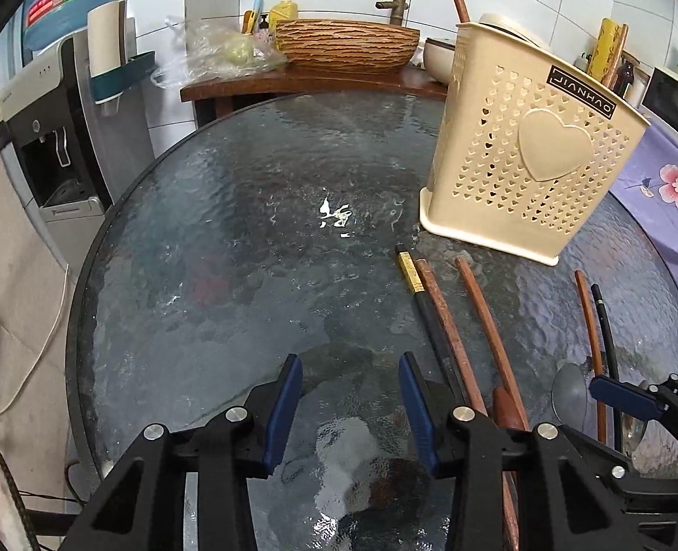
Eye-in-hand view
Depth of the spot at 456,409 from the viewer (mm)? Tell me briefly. The spot at 456,409 sits 76 millimeters from the camera.
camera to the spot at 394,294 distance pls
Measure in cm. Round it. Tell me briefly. From the lens, the spot at 394,294 is about 18 centimeters away.
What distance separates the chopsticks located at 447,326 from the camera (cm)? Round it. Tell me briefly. In camera coordinates, the chopsticks located at 447,326 has a depth of 15 centimeters.
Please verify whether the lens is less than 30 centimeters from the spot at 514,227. Yes
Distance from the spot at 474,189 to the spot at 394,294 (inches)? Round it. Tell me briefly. Taking depth into account, the spot at 394,294 and the spot at 474,189 are 4 inches apart.
